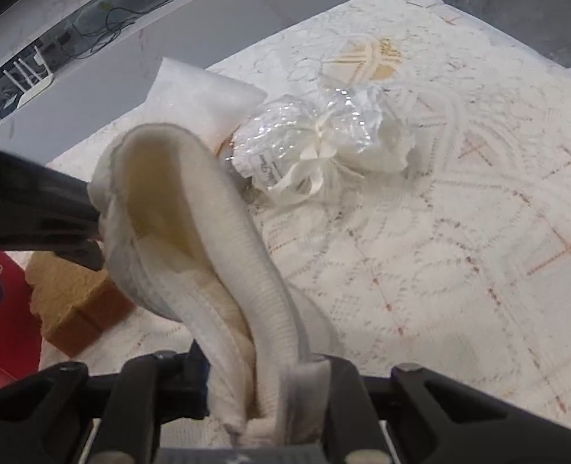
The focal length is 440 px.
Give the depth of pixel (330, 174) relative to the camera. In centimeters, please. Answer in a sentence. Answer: Seen from the camera, pixel (330, 174) lies at a depth of 25 cm.
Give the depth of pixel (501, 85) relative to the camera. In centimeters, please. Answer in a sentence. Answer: Seen from the camera, pixel (501, 85) lies at a depth of 29 cm.
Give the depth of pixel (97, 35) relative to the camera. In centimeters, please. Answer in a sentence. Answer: Seen from the camera, pixel (97, 35) lies at a depth of 167 cm.
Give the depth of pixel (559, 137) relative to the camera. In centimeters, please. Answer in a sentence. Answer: Seen from the camera, pixel (559, 137) lies at a depth of 23 cm.
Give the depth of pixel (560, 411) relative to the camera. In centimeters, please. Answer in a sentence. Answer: Seen from the camera, pixel (560, 411) lies at a depth of 14 cm.
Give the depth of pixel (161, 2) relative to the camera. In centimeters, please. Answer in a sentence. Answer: Seen from the camera, pixel (161, 2) lies at a depth of 165 cm.
